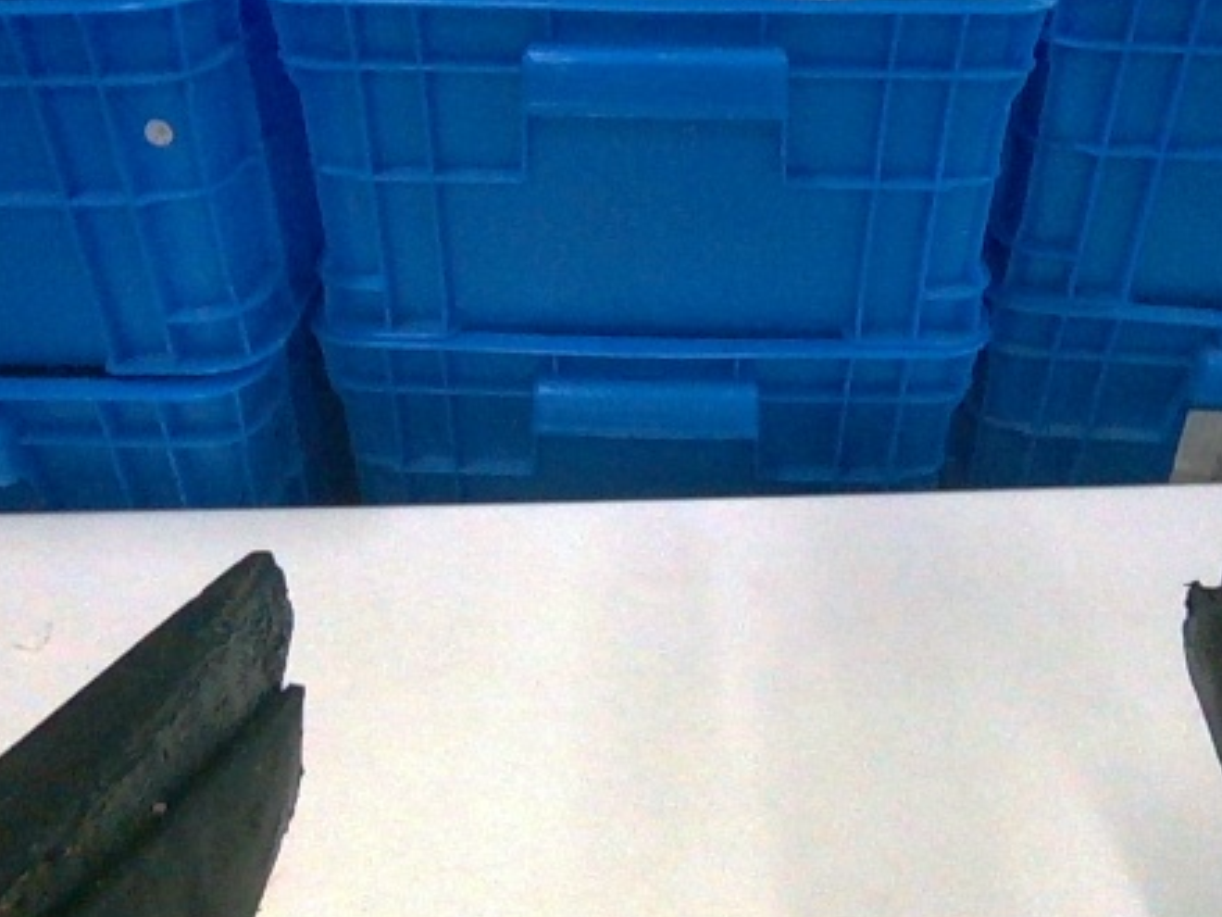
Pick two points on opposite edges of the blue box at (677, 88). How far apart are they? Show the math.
Real size ≈ 28.9 cm
Opposite edges: (301, 88), (1017, 88)
Size in pixels = 1017 - 301 = 716 px
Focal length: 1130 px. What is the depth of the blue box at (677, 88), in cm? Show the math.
Depth = focal length · real size / size in pixels = 1130 · 28.9 / 716 = 45.6 cm
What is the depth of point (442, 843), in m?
0.356
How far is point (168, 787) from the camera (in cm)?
7.9
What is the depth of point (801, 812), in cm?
36.7
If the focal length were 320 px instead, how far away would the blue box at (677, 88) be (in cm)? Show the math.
Depth = focal length · real size / size in pixels = 320 · 28.9 / 716 = 12.9 cm
